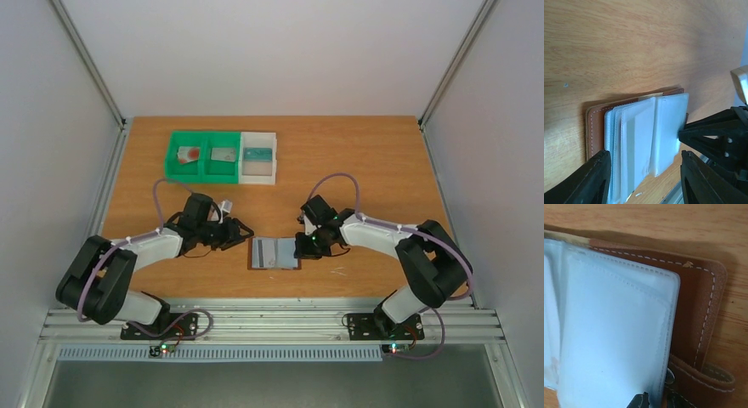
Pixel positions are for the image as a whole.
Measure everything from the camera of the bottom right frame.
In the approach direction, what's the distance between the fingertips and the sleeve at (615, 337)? 1.0 cm
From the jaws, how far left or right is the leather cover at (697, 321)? 1.5 cm to the right
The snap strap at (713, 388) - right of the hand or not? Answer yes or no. Yes
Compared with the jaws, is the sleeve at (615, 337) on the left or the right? Left
